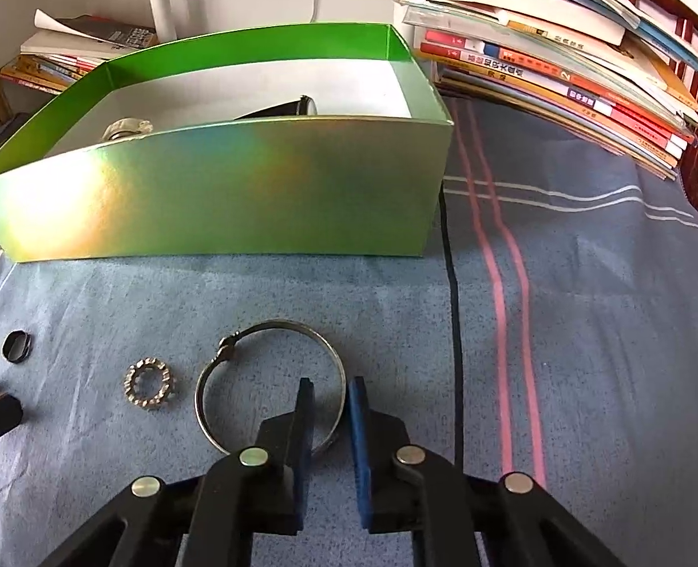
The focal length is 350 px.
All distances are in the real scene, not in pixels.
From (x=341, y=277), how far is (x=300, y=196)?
0.044 m

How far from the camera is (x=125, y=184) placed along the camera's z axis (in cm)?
12.8

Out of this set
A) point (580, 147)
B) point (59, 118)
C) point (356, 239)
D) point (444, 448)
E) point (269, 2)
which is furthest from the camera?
point (269, 2)

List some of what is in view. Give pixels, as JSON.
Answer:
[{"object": "thin black cable", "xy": [455, 340]}, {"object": "sparkly ring", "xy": [149, 386]}, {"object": "dark ring", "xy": [18, 347]}]

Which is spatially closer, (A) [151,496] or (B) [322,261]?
(A) [151,496]

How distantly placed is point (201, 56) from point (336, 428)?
31.3cm

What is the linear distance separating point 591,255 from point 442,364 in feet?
0.391

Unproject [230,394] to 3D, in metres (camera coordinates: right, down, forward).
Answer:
(-0.046, 0.043, 0.128)

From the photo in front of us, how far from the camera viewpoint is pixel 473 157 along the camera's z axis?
23.1 cm

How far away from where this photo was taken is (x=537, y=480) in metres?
0.106

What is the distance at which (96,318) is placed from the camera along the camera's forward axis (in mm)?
146

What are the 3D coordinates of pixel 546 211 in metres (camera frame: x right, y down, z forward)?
(0.127, -0.047, 0.197)

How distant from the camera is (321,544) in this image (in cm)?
9.4

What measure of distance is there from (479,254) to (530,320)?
0.043 m

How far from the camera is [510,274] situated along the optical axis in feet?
0.514

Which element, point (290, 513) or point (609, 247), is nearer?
point (290, 513)

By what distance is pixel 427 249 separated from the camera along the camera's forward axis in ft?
0.576

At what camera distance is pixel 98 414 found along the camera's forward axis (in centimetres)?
11.7
